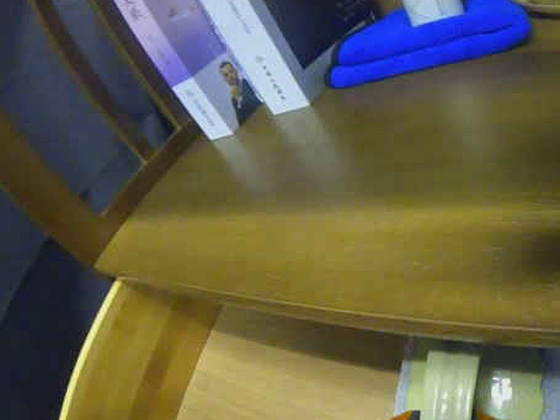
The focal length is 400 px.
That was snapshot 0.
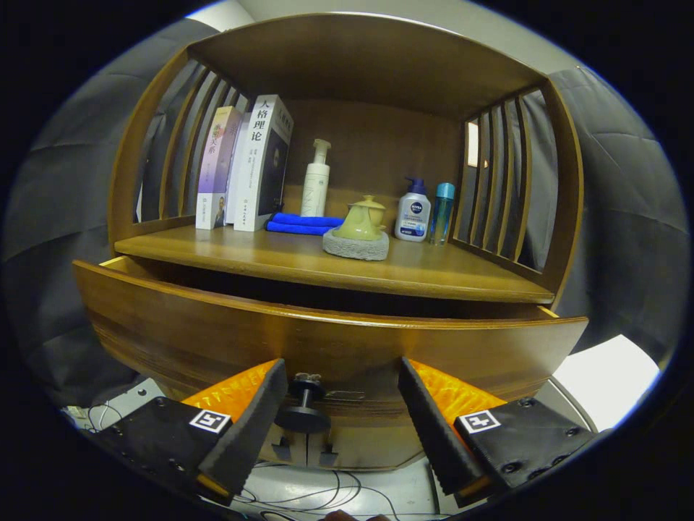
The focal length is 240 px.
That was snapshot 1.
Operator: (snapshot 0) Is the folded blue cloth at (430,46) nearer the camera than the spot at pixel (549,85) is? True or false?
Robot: False.
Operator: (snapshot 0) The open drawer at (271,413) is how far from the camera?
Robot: 23.8 cm.
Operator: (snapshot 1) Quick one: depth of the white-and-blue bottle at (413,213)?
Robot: 42.3 cm.
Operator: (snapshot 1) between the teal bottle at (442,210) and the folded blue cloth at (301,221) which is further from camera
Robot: The teal bottle.
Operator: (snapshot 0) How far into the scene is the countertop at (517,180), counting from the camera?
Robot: 12.0 cm.
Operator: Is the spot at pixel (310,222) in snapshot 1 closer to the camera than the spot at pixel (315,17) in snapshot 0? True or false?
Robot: False.
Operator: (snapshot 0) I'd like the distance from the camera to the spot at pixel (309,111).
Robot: 26.1 cm.
